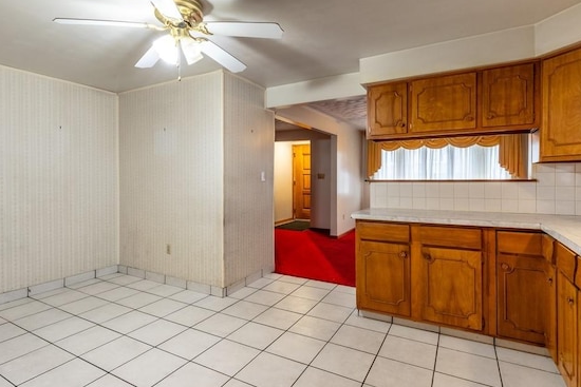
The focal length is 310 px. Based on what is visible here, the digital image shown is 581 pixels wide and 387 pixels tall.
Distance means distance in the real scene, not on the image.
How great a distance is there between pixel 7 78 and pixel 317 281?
3.96 m

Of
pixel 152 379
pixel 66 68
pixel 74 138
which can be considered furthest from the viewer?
pixel 74 138

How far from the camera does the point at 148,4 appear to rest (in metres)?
1.92

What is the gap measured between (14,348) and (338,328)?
244 cm

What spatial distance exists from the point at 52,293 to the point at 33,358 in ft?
4.60

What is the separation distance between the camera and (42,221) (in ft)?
10.7

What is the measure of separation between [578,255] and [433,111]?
1.49 meters

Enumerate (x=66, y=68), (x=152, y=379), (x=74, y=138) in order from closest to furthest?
(x=152, y=379) < (x=66, y=68) < (x=74, y=138)

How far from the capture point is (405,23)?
7.50ft

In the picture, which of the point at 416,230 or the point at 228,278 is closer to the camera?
the point at 416,230

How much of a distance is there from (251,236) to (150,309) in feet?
4.31

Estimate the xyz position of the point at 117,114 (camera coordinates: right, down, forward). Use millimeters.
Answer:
(-2279, -1046, 3986)

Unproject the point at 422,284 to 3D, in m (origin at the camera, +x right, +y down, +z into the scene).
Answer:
(1.05, 0.72, 2.62)

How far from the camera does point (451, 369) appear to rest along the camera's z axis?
214 cm

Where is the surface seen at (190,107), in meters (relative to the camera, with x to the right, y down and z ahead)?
(-1.12, -0.97, 3.43)

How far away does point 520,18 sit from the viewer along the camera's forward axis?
2.25 metres

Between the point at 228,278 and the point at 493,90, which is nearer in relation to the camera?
the point at 493,90

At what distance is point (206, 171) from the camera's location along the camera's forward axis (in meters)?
3.37

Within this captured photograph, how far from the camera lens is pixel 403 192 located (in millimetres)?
3200

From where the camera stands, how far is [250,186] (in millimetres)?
3699

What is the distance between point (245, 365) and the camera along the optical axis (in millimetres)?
2123

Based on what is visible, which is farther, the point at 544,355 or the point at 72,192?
the point at 72,192

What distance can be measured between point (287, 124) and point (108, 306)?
4831mm
